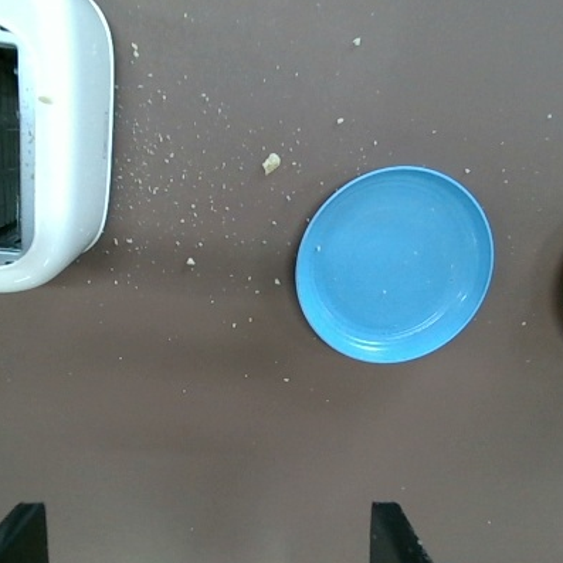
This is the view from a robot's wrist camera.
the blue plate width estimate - 19.7 cm
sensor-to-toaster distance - 32.9 cm
